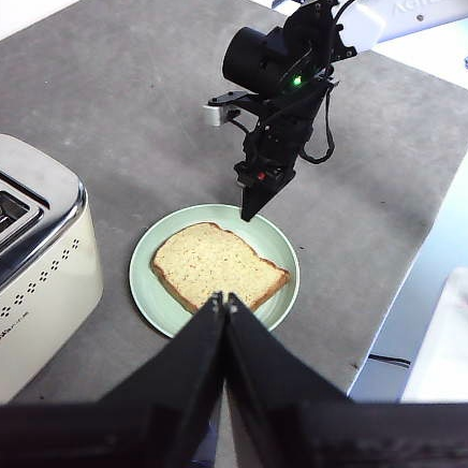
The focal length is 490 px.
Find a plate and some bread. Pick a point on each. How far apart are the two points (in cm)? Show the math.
Plate: at (159, 307), depth ≈ 55.6 cm
Bread: at (205, 259), depth ≈ 59.9 cm
Offset in the image plane ≈ 7.2 cm
Depth offset = 59.9 - 55.6 = 4.3 cm
Total distance = √(offset in the image plane² + depth offset²) = √(7.2² + 4.3²) = 8.4 cm
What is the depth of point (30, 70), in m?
0.840
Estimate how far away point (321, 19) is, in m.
0.462
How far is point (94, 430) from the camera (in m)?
0.053
